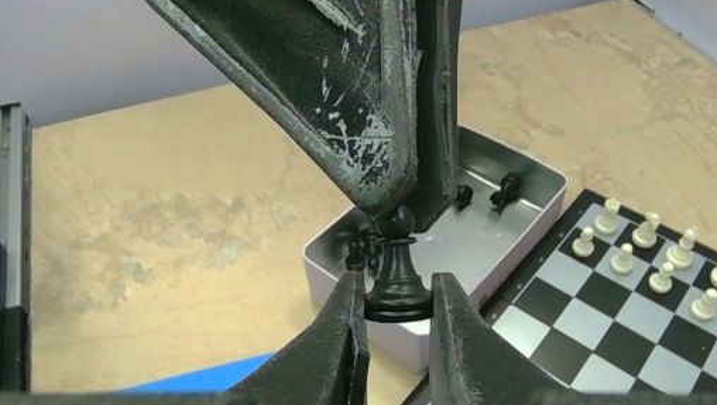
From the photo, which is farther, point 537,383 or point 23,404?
point 537,383

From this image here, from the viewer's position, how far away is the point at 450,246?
0.488 m

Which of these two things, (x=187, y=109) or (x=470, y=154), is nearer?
(x=470, y=154)

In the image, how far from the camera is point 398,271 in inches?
4.93

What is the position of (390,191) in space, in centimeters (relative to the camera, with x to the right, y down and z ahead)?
(0.6, -0.2, 11.7)

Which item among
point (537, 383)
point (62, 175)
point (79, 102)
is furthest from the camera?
point (79, 102)

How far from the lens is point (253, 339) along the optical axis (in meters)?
0.440

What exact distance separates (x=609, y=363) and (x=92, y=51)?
1.818 ft

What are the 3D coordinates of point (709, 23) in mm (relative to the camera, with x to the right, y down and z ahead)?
(404, -207, 679)

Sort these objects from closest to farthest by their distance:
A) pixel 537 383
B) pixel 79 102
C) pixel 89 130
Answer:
pixel 537 383, pixel 89 130, pixel 79 102

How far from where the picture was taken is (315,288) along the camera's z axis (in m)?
0.442

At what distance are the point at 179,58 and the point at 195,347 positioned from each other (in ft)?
1.141

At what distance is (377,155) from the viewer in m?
0.117

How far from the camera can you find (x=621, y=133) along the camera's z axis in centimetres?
57.8

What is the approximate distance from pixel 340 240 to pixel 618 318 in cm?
20.8

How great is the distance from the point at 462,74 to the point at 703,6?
0.988 ft

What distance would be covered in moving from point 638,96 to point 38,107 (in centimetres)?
61.7

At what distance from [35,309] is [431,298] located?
1.423 feet

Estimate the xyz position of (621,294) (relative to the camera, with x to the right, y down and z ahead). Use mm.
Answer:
(190, 66, 427)

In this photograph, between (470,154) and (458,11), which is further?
(470,154)

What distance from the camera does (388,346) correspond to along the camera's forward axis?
41.6 centimetres

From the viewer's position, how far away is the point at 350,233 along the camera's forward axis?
47.0cm

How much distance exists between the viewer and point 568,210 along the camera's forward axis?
48.8 centimetres
